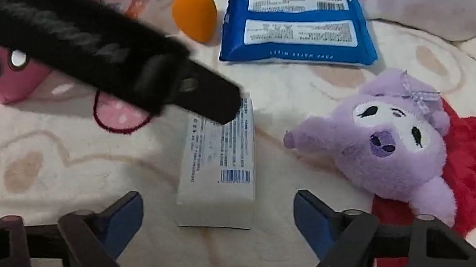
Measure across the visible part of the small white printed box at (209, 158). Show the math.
Real span ≈ 4.2 cm
Endpoints: (182, 157), (254, 161)
Span in pixels = √((254 − 182)² + (161 − 157)²) = 72 px
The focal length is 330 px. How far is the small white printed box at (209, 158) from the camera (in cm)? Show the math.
Depth = focal length × real span / span in pixels = 330 × 4.2 / 72 = 19.2 cm
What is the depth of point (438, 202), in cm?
14.4
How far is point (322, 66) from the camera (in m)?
0.261
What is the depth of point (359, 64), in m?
0.253
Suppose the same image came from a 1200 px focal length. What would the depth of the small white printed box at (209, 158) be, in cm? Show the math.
Depth = focal length × real span / span in pixels = 1200 × 4.2 / 72 = 70.0 cm
